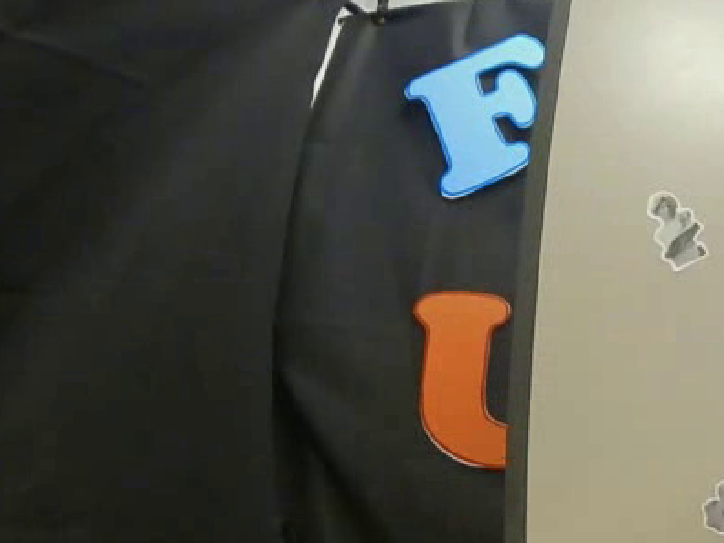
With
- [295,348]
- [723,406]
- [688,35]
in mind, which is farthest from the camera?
[295,348]

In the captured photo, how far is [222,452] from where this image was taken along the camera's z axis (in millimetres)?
838

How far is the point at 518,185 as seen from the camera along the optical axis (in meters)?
0.929

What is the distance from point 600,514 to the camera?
1.133 ft

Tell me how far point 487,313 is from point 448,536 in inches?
16.30

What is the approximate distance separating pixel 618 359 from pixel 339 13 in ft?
3.405

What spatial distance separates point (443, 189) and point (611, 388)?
2.227 feet

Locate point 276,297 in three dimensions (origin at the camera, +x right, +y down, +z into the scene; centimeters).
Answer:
(-14.7, 4.3, 99.8)

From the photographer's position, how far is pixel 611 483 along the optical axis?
1.134 feet

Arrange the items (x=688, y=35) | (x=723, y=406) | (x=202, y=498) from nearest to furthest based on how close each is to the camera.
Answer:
(x=723, y=406), (x=688, y=35), (x=202, y=498)

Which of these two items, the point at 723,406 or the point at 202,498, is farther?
the point at 202,498

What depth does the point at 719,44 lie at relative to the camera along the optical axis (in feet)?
1.221

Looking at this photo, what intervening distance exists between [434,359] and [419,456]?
17.7cm

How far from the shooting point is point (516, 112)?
3.157 feet

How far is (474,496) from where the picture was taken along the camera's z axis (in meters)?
0.845

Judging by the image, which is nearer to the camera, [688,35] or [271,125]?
[688,35]

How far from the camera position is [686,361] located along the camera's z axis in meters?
0.336

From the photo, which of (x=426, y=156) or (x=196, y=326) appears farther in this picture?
(x=426, y=156)

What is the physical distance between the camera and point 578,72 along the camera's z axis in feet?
1.388

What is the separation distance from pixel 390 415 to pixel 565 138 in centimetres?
64.6

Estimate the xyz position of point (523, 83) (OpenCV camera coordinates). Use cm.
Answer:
(25.2, -38.2, 97.0)

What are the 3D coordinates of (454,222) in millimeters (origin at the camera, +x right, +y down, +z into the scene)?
(150, -92, 965)

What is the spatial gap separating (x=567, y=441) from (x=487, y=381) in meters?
0.508
